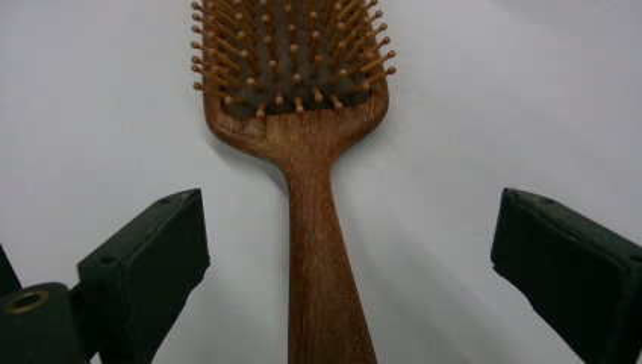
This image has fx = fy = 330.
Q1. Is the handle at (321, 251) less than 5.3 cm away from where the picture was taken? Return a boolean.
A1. False

